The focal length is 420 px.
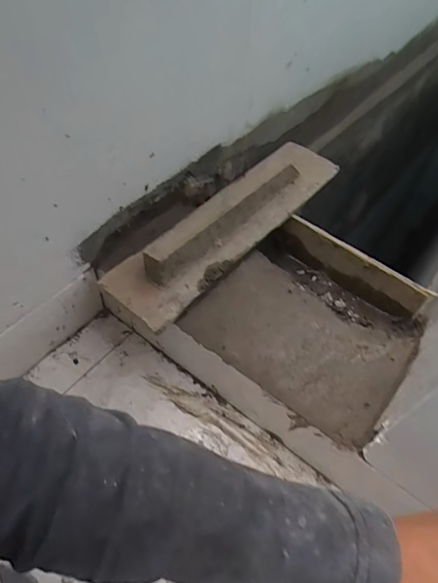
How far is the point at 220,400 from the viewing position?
0.567 metres

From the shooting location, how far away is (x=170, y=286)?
1.708ft

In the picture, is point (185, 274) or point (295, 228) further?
point (295, 228)

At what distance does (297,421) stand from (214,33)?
43.9 centimetres

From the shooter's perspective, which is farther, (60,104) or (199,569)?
(60,104)

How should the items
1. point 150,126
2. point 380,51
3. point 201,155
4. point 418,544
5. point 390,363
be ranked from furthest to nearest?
point 380,51 → point 201,155 → point 390,363 → point 150,126 → point 418,544

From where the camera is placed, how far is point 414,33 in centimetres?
112.8

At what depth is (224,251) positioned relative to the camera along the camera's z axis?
55.8 cm

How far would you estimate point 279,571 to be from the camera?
202 millimetres

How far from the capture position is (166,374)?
0.582 m

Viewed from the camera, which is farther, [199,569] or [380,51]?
[380,51]

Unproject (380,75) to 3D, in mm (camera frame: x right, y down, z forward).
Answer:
(420, -562, 1082)

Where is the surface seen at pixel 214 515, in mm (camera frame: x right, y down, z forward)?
(-2, 112, 207)

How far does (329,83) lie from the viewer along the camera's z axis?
863 mm

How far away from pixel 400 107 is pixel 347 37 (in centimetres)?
62.5

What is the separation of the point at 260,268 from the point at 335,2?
0.503 meters

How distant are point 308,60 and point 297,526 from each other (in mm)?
754

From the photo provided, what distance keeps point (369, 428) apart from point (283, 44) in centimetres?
56.3

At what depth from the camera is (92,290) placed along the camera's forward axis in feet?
1.898

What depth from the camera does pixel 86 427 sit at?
0.229 meters

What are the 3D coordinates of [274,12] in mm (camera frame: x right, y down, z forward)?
(76, -381, 567)

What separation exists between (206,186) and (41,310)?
1.087 feet

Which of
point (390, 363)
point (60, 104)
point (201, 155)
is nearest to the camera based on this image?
point (60, 104)
